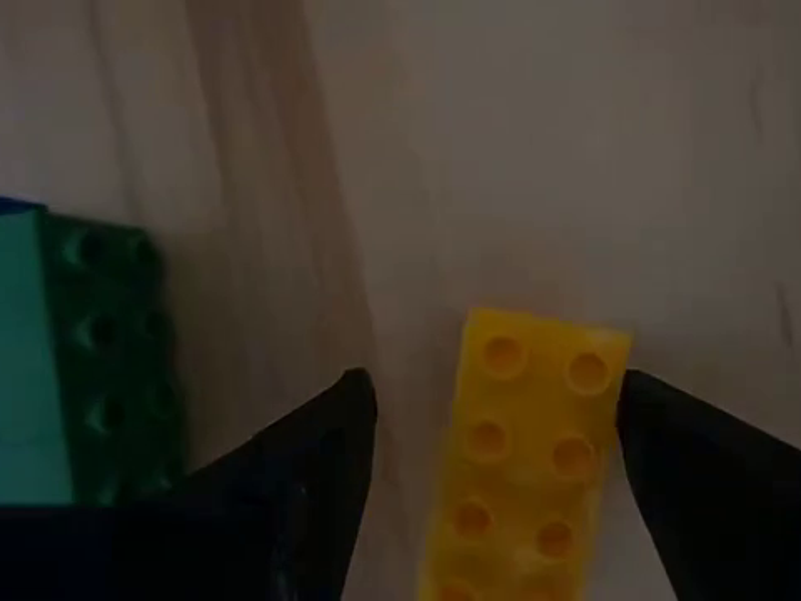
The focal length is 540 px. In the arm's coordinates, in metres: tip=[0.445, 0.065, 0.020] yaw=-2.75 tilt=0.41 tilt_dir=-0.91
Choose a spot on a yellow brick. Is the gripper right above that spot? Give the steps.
Yellow brick: pixel (528, 451)
Where the gripper would land: (505, 399)
Offset right in the picture ≈ 0.005 m
Offset up in the picture ≈ -0.010 m
Picture right, in the arm's axes = (cos(yaw), sin(yaw)) = (cos(-2.75), sin(-2.75)) = (-0.924, -0.382)
Picture up, in the arm's axes = (-sin(yaw), cos(yaw)) = (0.382, -0.924)
Move = offset right × picture right + offset up × picture up = 0.005 × (-0.924, -0.382) + (-0.010) × (0.382, -0.924) = (-0.008, 0.007) m
New position = tip + move = (0.445, 0.065) + (-0.008, 0.007) = (0.437, 0.072) m
Distance to move = √((-0.008)² + 0.007²) = 0.011 m
Lined up (within 0.02 m)? 0.011 < 0.02, so yes
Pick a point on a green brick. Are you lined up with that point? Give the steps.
Green brick: pixel (77, 368)
Where the gripper would land: (505, 399)
Offset right in the picture ≈ -0.084 m
Offset up in the picture ≈ 0.007 m
Picture right, in the arm's axes = (cos(yaw), sin(yaw)) = (cos(-2.75), sin(-2.75)) = (-0.924, -0.382)
Picture up, in the arm's axes = (-sin(yaw), cos(yaw)) = (0.382, -0.924)
Move = offset right × picture right + offset up × picture up = -0.084 × (-0.924, -0.382) + 0.007 × (0.382, -0.924) = (0.080, 0.026) m
New position = tip + move = (0.445, 0.065) + (0.080, 0.026) = (0.525, 0.091) m
Distance to move = √(0.080² + 0.026²) = 0.084 m
Lined up (within 0.02 m)? 0.084 ≥ 0.02, so no
